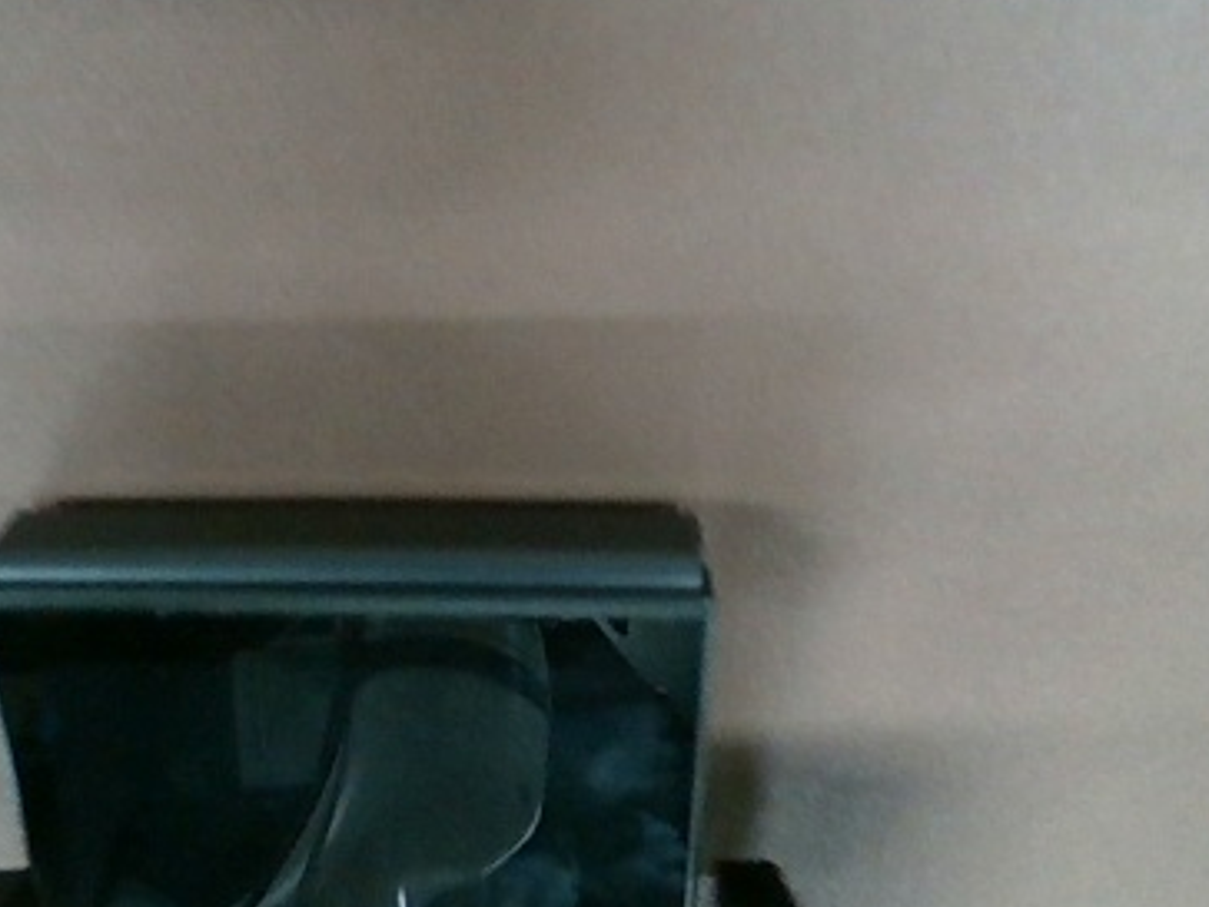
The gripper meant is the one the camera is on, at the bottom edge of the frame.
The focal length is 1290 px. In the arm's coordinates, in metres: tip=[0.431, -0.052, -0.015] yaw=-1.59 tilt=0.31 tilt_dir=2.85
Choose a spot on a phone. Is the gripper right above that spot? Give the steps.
Phone: pixel (350, 832)
Where the gripper would land: (378, 901)
Error right in the picture ~ 0.000 m
Error up in the picture ~ 0.028 m
Picture right, in the arm's axes = (cos(yaw), sin(yaw)) = (cos(-1.59), sin(-1.59)) = (-0.019, -1.000)
Picture up, in the arm's axes = (-sin(yaw), cos(yaw)) = (1.000, -0.019)
Move = error right * picture right + error up * picture up = 0.000 * (-0.019, -1.000) + 0.028 * (1.000, -0.019) = (0.028, -0.001) m
Target = tip + move = (0.431, -0.052) + (0.028, -0.001) = (0.459, -0.053) m
Length of the move = sqrt(0.028**2 + (-0.001)**2) = 0.028 m
Lined up (within 0.02 m)? 0.028 >= 0.02, so no
